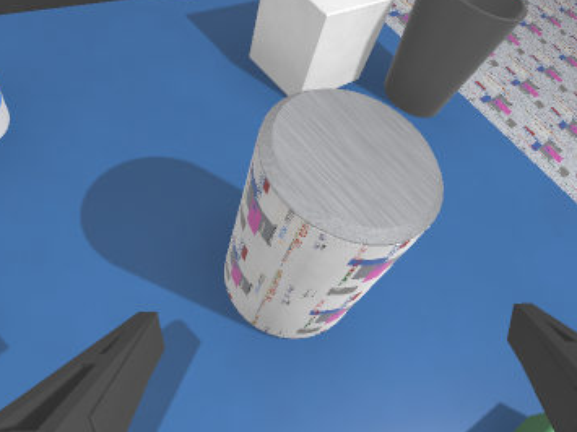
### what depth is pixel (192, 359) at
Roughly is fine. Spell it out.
twenty-one centimetres

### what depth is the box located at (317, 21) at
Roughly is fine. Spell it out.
twenty-seven centimetres

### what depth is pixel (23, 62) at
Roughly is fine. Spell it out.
twenty-eight centimetres

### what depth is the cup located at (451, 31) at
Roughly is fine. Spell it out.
twenty-eight centimetres

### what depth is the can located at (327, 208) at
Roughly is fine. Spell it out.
thirteen centimetres

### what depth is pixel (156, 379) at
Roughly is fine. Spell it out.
twenty centimetres

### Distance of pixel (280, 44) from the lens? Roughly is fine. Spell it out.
thirty-one centimetres

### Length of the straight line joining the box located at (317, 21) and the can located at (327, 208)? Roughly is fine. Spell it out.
eighteen centimetres

